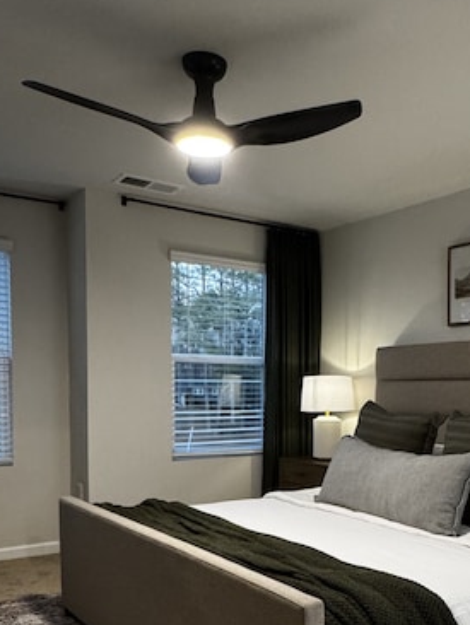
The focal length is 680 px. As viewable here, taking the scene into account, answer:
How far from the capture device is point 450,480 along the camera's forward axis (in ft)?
9.93

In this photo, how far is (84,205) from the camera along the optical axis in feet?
16.4

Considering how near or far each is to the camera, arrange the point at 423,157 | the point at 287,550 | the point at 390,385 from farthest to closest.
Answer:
the point at 390,385 → the point at 423,157 → the point at 287,550

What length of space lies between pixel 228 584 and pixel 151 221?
3470mm

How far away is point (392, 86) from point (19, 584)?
352cm

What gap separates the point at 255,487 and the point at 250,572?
11.3 feet

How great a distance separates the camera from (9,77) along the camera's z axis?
10.9 feet

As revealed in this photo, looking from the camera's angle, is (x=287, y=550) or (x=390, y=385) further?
(x=390, y=385)

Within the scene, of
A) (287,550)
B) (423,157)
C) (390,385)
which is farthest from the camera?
(390,385)

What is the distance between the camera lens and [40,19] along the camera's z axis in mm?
2807

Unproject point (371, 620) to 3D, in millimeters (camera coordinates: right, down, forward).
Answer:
(410, 936, 1918)

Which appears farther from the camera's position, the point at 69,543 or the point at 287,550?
the point at 69,543

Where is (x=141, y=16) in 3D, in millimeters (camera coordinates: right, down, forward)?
(-308, -1017, 2721)

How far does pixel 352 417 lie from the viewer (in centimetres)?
530

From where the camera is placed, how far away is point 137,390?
506 cm

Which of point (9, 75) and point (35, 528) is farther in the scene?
point (35, 528)

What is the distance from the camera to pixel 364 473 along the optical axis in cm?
347

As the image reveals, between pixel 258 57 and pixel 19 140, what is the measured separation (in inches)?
67.3

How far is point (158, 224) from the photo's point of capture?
206 inches

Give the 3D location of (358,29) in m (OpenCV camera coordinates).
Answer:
(0.47, -1.02, 2.71)

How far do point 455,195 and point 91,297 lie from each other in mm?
2560

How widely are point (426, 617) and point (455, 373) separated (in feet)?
8.05

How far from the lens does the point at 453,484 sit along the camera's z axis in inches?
118
